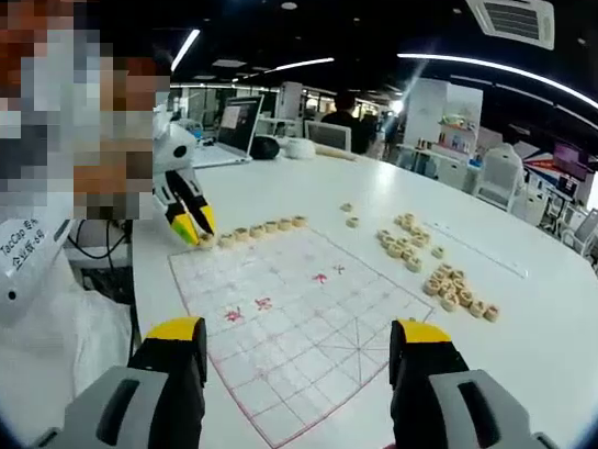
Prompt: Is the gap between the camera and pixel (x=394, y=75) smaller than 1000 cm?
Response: Yes

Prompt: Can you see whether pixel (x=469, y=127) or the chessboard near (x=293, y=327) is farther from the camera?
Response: Pixel (x=469, y=127)

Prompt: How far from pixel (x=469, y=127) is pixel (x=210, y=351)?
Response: 429.3 cm

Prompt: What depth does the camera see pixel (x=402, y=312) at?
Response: 25.1 cm

